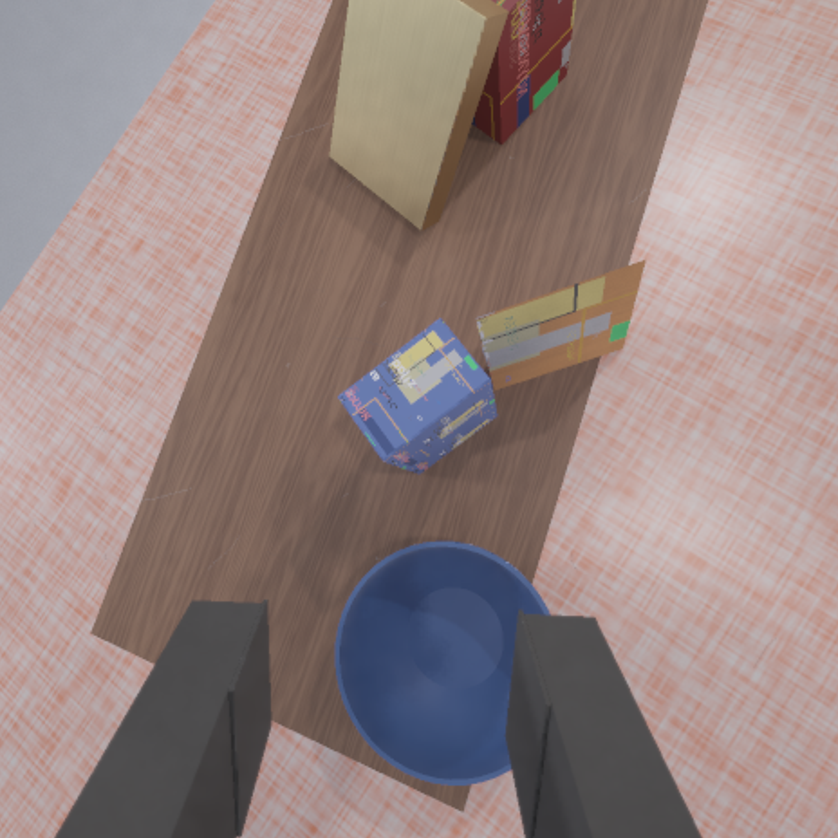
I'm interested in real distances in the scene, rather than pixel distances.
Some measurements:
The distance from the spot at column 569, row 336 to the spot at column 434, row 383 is 8.4 cm.
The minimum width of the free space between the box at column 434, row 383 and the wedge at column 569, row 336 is 0.7 cm.
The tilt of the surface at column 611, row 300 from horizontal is 80°.
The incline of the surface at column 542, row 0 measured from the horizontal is 90°.
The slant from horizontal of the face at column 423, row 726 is 55°.
